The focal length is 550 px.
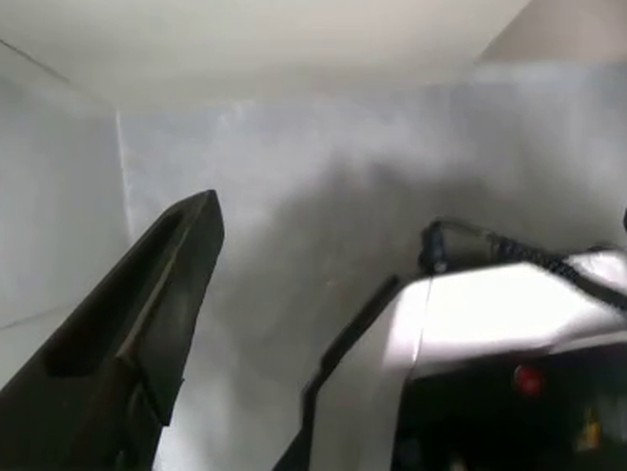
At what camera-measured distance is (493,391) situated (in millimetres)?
532

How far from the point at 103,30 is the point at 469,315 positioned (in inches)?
15.94

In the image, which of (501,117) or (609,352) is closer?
(609,352)

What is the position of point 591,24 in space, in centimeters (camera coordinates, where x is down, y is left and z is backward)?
(-25.0, -32.7, -59.8)

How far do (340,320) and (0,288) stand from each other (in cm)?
42.5

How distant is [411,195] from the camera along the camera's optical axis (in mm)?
765

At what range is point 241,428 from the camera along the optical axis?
30.16 inches

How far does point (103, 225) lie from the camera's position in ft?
2.219

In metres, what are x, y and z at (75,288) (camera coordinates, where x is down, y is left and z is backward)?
(0.054, 0.238, -0.584)

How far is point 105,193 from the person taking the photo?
693mm

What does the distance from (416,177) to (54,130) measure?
0.446 m

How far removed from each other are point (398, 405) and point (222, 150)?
41.9cm

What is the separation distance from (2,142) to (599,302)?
1.845ft

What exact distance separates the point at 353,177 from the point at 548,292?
331mm

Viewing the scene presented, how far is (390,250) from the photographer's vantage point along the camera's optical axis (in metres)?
0.764

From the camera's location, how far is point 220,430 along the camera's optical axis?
30.16 inches

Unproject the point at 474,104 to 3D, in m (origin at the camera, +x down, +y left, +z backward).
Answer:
(-0.192, -0.235, -0.767)

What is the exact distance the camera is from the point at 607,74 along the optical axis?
770 mm

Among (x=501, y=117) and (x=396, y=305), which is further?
(x=501, y=117)

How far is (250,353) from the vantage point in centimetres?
76.3

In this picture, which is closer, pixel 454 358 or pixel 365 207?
pixel 454 358
